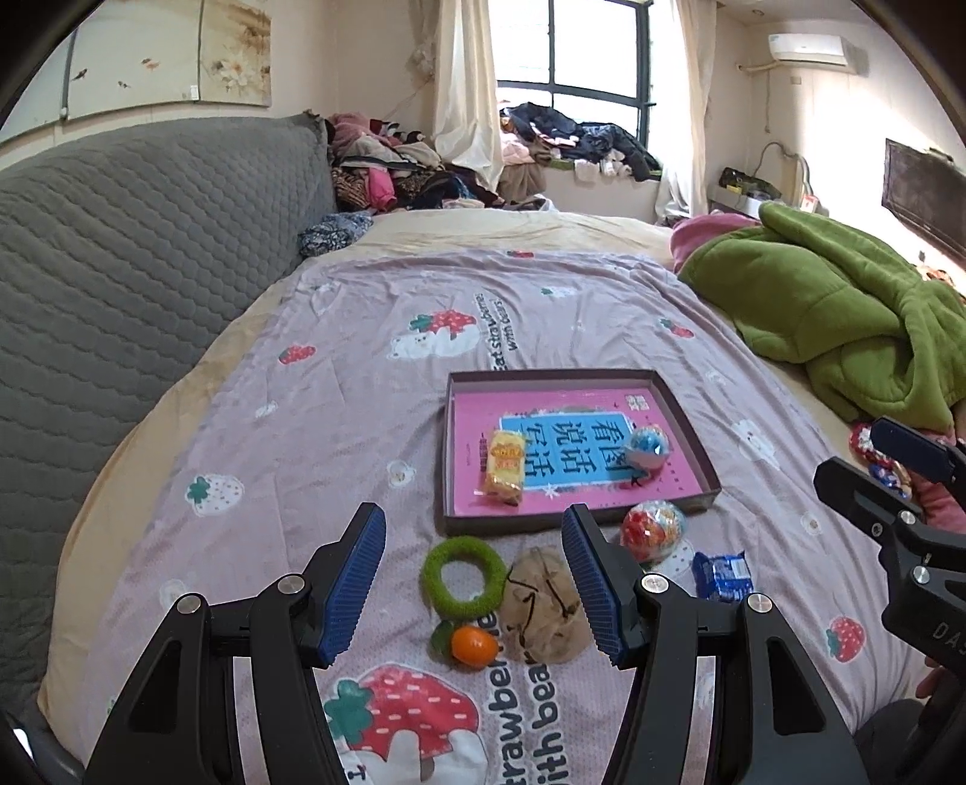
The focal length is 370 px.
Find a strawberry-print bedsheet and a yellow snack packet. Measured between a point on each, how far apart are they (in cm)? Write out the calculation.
Strawberry-print bedsheet: pixel (314, 374), depth ≈ 53.9 cm
Yellow snack packet: pixel (506, 468), depth ≈ 37.8 cm
Difference across the image ≈ 30.6 cm
Depth difference = 53.9 − 37.8 = 16.1 cm
Total distance = √(difference across the image² + depth difference²) = √(30.6² + 16.1²) = 34.6 cm
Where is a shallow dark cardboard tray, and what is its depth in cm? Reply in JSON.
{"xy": [683, 416], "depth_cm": 43.2}
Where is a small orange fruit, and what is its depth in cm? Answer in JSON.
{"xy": [476, 647], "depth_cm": 24.5}
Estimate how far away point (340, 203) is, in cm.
147.2
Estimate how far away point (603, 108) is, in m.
2.365
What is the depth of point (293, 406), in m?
0.482
